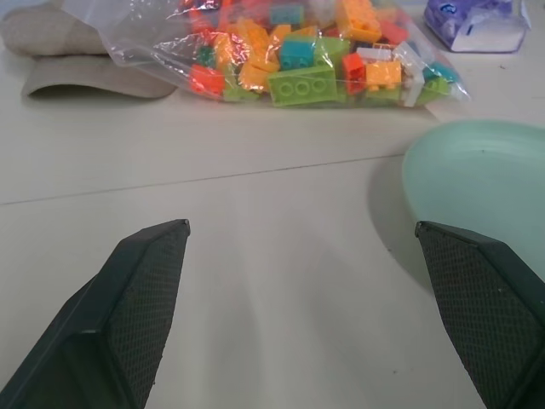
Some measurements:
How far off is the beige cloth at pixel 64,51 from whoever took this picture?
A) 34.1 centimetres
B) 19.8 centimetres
A

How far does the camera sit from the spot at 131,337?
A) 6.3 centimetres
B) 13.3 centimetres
A

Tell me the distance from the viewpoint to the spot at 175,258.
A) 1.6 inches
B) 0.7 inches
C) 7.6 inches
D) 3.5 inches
D

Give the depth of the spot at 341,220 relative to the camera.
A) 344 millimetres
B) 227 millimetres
B

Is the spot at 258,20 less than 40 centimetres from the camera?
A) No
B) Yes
B

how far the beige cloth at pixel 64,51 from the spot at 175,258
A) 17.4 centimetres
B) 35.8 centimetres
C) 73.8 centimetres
B

